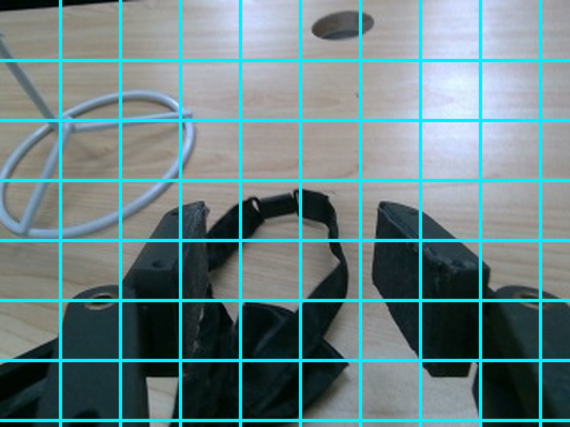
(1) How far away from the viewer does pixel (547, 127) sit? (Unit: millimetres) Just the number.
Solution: 211
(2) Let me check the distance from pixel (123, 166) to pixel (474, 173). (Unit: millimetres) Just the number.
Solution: 201
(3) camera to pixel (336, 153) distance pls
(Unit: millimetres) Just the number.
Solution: 220
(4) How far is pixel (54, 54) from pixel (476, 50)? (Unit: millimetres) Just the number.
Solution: 376
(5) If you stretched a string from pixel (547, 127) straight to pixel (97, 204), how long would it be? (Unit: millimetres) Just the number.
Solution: 252
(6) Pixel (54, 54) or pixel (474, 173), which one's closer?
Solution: pixel (474, 173)
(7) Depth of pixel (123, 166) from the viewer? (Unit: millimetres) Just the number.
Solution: 241
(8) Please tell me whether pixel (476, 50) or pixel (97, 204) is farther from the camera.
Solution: pixel (476, 50)
